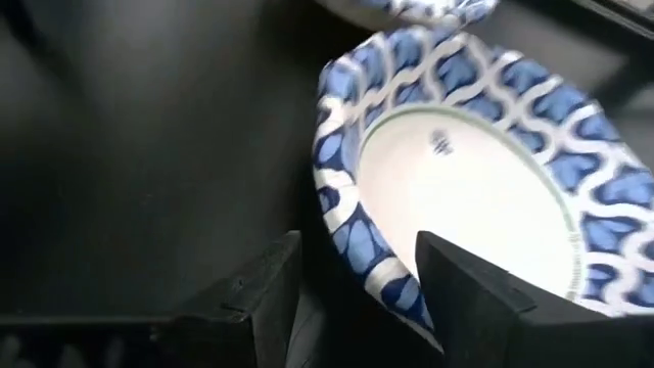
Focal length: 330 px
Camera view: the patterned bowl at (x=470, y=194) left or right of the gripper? Right.
